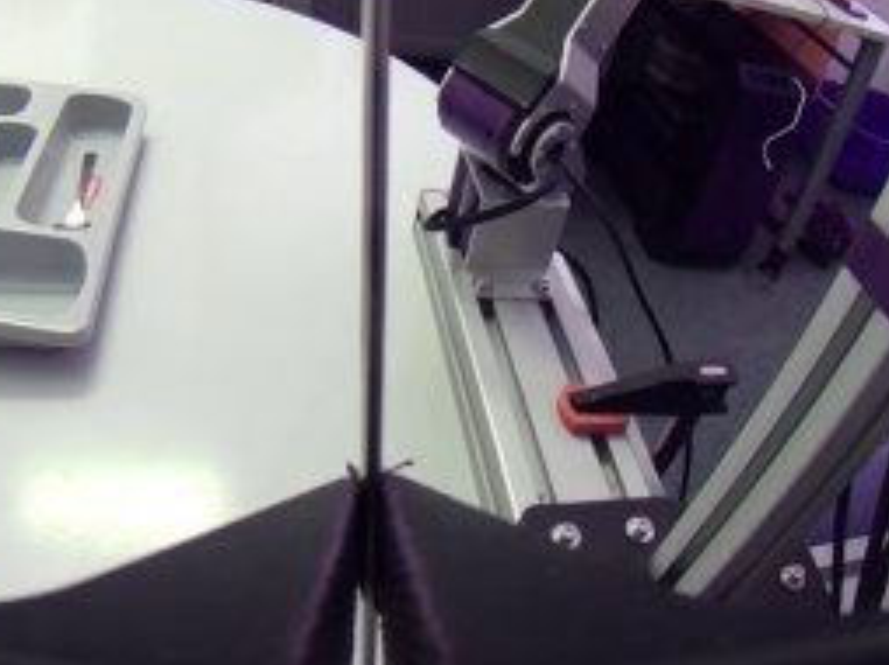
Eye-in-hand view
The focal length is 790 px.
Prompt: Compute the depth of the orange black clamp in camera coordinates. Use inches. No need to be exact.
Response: 16 inches

